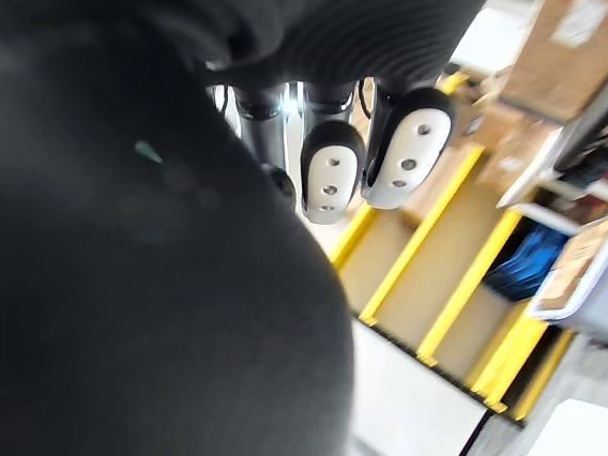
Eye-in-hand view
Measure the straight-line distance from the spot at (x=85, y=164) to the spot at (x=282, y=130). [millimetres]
78 mm
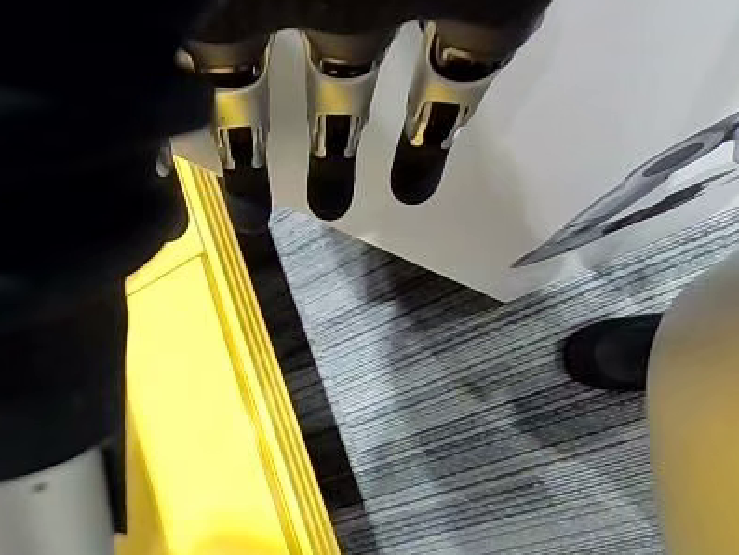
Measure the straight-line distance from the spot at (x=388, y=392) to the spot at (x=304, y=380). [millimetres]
105 mm
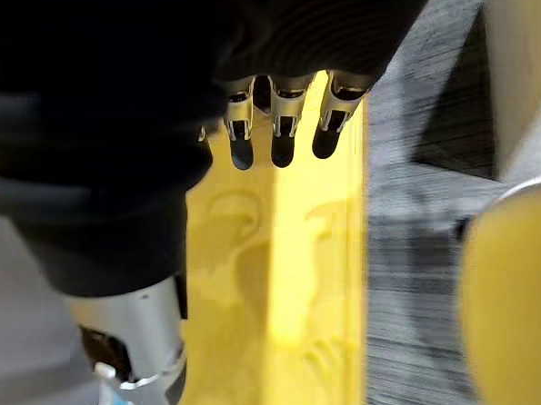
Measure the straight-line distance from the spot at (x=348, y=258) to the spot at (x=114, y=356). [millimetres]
381 mm
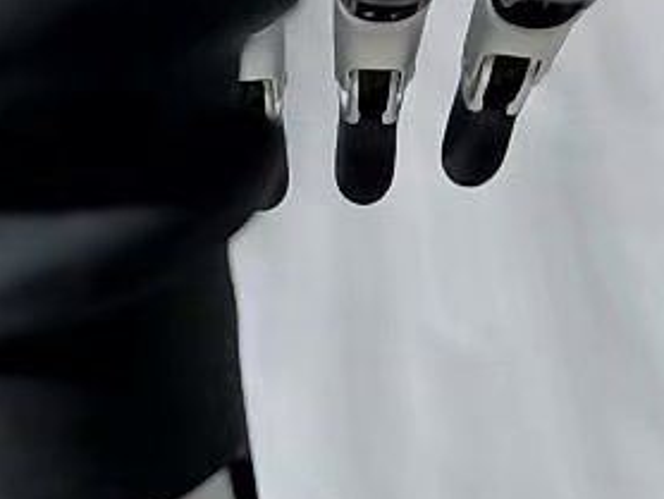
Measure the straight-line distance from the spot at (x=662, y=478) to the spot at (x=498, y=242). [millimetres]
302 mm
